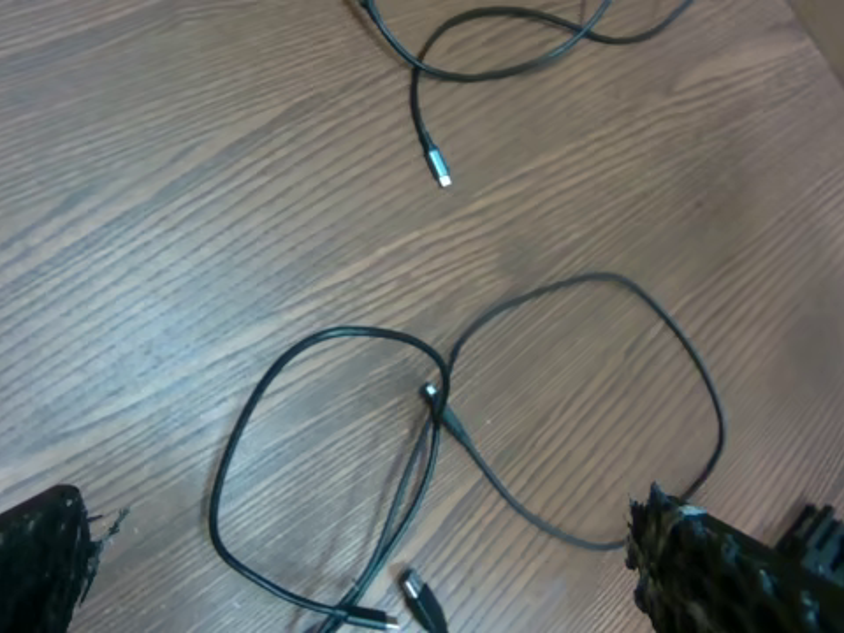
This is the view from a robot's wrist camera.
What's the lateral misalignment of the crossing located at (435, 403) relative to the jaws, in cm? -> 4.3 cm to the right
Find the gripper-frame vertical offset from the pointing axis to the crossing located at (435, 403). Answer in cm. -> 14.8 cm down
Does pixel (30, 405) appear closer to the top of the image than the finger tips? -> yes
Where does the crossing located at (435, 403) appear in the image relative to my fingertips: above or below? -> above
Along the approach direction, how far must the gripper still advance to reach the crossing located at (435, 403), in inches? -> about 9.7 in
